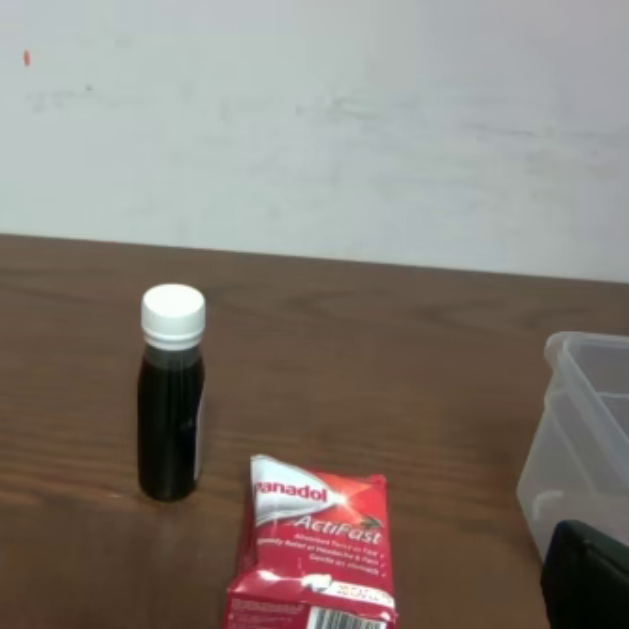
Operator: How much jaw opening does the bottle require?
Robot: About 31 millimeters.
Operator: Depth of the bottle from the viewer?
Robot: About 280 millimeters.
